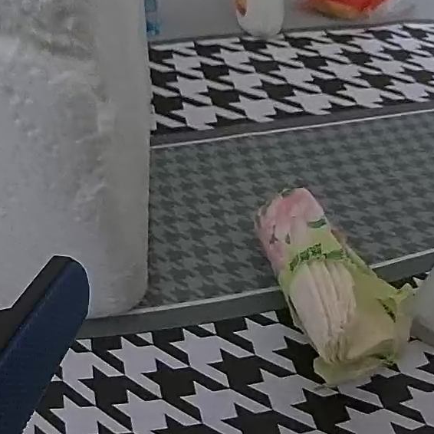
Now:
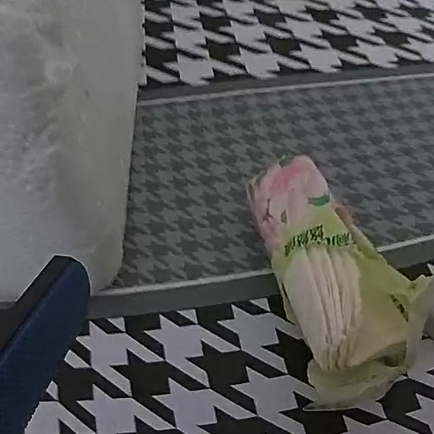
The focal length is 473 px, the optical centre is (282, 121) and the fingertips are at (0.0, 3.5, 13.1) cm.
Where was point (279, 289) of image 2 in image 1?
[286, 302]
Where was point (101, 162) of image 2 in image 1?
[133, 198]
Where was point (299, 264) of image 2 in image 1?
[302, 276]
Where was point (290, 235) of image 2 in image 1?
[294, 254]
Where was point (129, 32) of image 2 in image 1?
[142, 84]
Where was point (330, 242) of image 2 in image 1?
[328, 257]
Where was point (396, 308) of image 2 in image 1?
[386, 312]
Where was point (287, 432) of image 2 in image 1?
[298, 422]
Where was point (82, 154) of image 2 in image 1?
[121, 190]
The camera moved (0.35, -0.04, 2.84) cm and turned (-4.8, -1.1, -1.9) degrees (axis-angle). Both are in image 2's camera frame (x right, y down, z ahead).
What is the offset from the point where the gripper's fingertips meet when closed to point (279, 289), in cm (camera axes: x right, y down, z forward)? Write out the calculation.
Match in image 1: (286, 302)
Lens distortion: too large to triangulate
Estimated depth ≈ 15.6 cm
Right of the camera ≈ -0.1 cm
Down from the camera ≈ 5.8 cm
Offset = (right, down, depth) - fingertips = (-0.1, 5.8, 15.6) - (0.0, 3.5, 13.1) = (-0.1, 2.3, 2.5) cm
Between the fingers? no
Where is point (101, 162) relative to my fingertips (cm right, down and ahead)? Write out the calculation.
Match in image 1: (133, 198)
Lens distortion: large, but it mostly cancels out here
Corrected for the turn = (133, 198) rotated by (4.8, 1.1, 1.9) degrees = (143, 153)
Shift in x = 143 - 101 = 42 px
Pixels from centre = 143 - 282 = -139 px
Depth = (focal length * move right - pixels from centre * move ahead) / shift = (473 * 0.35 - (-139) * 2.84) / 42 = (165.55 - (-394.76)) / 42 = 560.31 / 42 = 13.3 cm
Right of the camera ≈ -5.4 cm
Down from the camera ≈ 1.3 cm
Offset = (right, down, depth) - fingertips = (-5.4, 1.3, 13.3) - (0.0, 3.5, 13.1) = (-5.4, -2.2, 0.2) cm
Between the fingers? no
